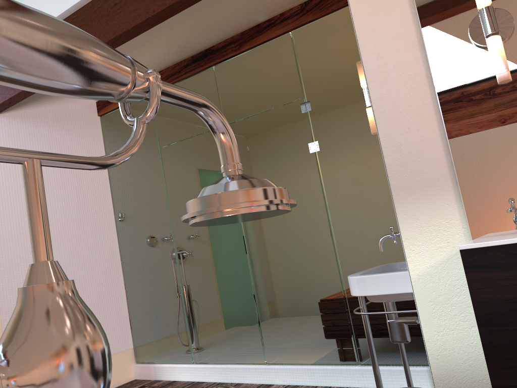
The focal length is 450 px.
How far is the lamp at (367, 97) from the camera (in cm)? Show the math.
Endpoints: (358, 61), (375, 134)
Actual size ≈ 32.9 cm
Size in pixels = sqrt((375 - 358)^2 + (134 - 61)^2) = 75 px
Distance = focal length * actual size / size in pixels = 450 * 32.9 / 75 = 197.4 cm
